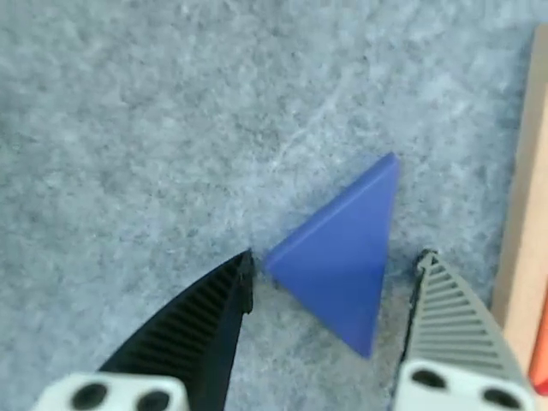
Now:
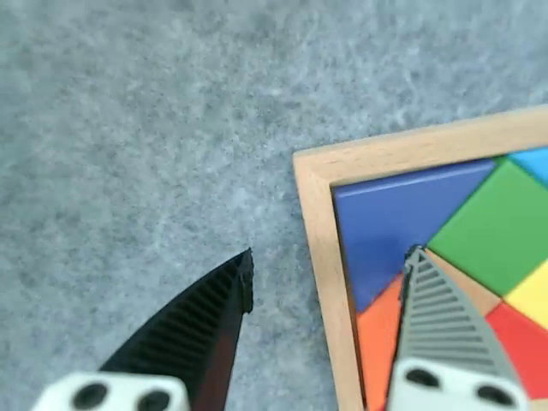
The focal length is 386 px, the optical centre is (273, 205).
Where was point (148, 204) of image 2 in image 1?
[310, 83]
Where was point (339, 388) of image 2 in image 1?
hidden
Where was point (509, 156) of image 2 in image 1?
out of view
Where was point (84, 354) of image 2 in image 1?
[165, 292]
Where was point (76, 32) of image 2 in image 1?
out of view
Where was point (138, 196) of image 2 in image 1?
[299, 70]
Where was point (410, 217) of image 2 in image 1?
out of view
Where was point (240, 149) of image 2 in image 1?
[466, 11]
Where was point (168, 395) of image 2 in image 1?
on the gripper
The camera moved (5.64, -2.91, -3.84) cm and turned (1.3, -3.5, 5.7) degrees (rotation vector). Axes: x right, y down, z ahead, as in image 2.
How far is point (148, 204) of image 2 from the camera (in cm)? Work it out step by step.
Match in image 1: (310, 83)
Lens distortion: small
With the camera's turn undone = (310, 83) rotated by (-1.3, 3.5, -5.7) degrees = (322, 88)
Parallax in x = 322 - 148 = 174 px
Pixels from centre = 322 - 273 = 49 px
Depth = (focal length * move right - pixels from centre * move ahead) / parallax = (386 * 5.64 - 49 * (-3.84)) / 174 = (2177.04 - (-188.16)) / 174 = 2365.2 / 174 = 13.6 cm
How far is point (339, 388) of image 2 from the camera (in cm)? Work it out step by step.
Match in image 1: hidden, so can't triangulate
Depth by eye ≈ 15.4 cm
